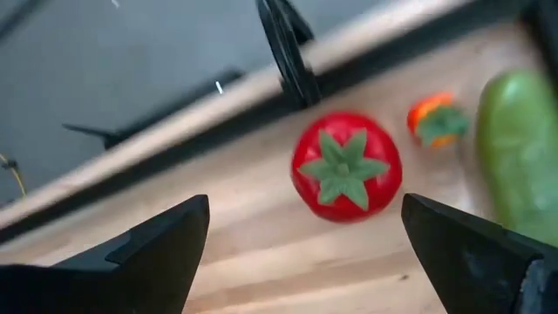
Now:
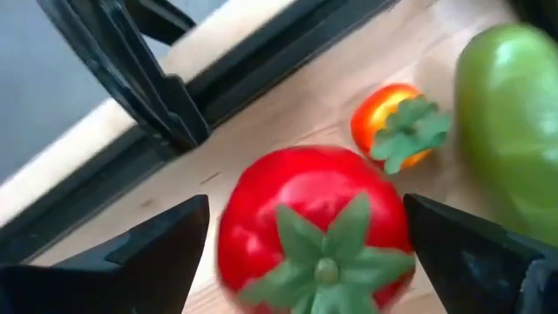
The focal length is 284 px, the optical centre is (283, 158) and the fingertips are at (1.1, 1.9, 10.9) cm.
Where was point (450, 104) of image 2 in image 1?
[474, 113]
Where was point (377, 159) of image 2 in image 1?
[418, 136]
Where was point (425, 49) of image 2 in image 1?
[468, 76]
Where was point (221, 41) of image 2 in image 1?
[336, 49]
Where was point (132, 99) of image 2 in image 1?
[287, 69]
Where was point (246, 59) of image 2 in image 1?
[349, 62]
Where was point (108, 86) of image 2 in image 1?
[276, 55]
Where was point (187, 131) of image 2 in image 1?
[309, 96]
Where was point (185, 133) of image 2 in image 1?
[307, 97]
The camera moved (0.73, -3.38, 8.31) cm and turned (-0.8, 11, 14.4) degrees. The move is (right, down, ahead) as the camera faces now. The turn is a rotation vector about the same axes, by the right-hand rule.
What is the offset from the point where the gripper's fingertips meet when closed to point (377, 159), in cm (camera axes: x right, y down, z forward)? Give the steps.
In image 1: (418, 136)
Lens distortion: small
With the camera's turn undone = (418, 136) rotated by (0.8, -11, -14.4) degrees = (347, 109)
Parallax in y = 109 - 159 = -50 px
Pixels from centre = 109 - 158 = -49 px
Depth = (focal length * move down - pixels from centre * move ahead) / parallax = (284 * (-3.38) - (-49) * 8.31) / (-50) = (-959.92 - (-407.19)) / (-50) = -552.73 / (-50) = 11.1 cm
Right of the camera = (x - centre x) * depth / focal length = (377 - 283) * 11.1 / 284 = 3.7 cm
Down from the camera = (y - centre y) * depth / focal length = (159 - 158) * 11.1 / 284 = 0.0 cm
From the fingertips = (right, down, depth) - fingertips = (3.7, 0.0, 11.1) - (1.1, 1.9, 10.9) = (2.6, -1.9, 0.2) cm
Between the fingers? maybe
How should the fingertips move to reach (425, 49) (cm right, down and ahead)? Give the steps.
In image 1: (468, 76)
Lens distortion: small
With the camera's turn undone = (468, 76) rotated by (0.8, -11, -14.4) degrees = (376, 46)
Parallax in x = 376 - 425 = -49 px
Pixels from centre = 376 - 283 = 93 px
Depth = (focal length * move right - pixels from centre * move ahead) / parallax = (284 * 0.73 - 93 * 8.31) / (-49) = (207.32 - 772.83) / (-49) = -565.51 / (-49) = 11.5 cm
Right of the camera = (x - centre x) * depth / focal length = (425 - 283) * 11.5 / 284 = 5.8 cm
Down from the camera = (y - centre y) * depth / focal length = (49 - 158) * 11.5 / 284 = -4.4 cm
From the fingertips = (right, down, depth) - fingertips = (5.8, -4.4, 11.5) - (1.1, 1.9, 10.9) = (4.7, -6.3, 0.6) cm
Between the fingers? no
